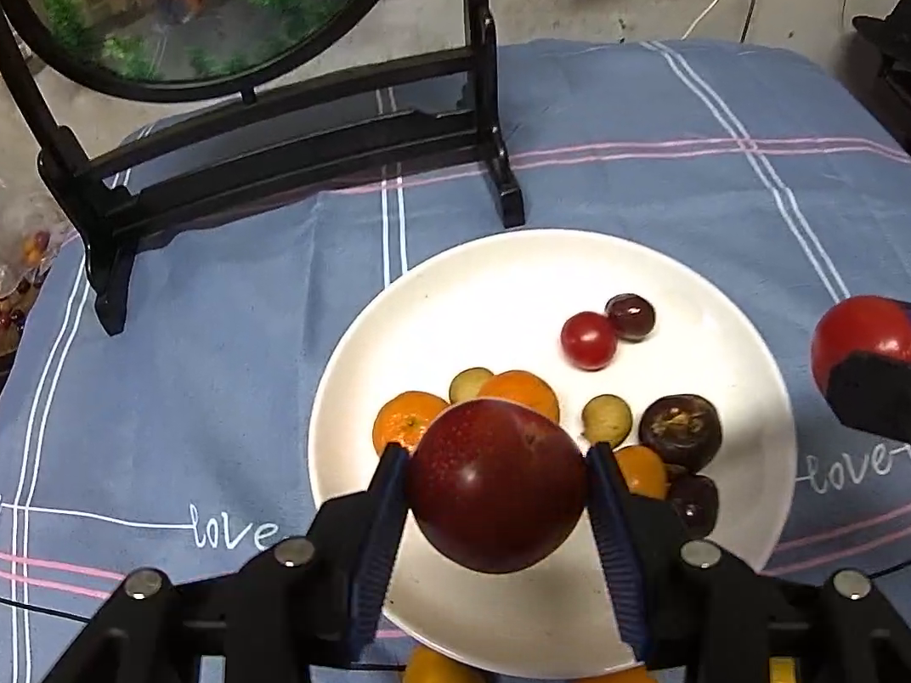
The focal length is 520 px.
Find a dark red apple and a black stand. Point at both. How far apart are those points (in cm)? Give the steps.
Dark red apple: pixel (497, 485), depth ≈ 10.3 cm
Black stand: pixel (115, 220), depth ≈ 35.1 cm
Offset across the image ≈ 34.3 cm
Depth offset = 35.1 - 10.3 = 24.8 cm
Straight-line distance = √(offset across the image² + depth offset²) = √(34.3² + 24.8²) = 42.3 cm
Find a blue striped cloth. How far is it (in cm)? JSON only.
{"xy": [157, 443], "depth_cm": 28.1}
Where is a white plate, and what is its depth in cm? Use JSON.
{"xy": [493, 301], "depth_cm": 32.3}
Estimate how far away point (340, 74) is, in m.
0.333
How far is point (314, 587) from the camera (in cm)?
7.2
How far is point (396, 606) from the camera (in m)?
0.206
